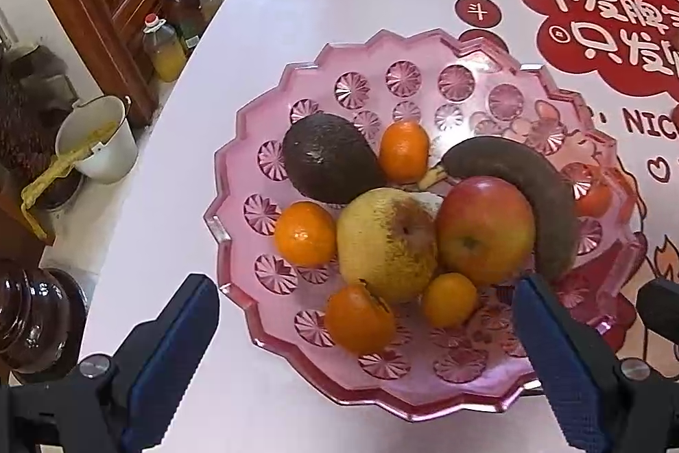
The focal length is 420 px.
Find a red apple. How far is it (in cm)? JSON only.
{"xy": [483, 222], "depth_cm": 25.1}
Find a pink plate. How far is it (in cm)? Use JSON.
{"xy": [467, 88], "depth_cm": 33.5}
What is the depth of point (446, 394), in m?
0.193
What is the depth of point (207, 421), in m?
0.239
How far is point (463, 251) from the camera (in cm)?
25.6
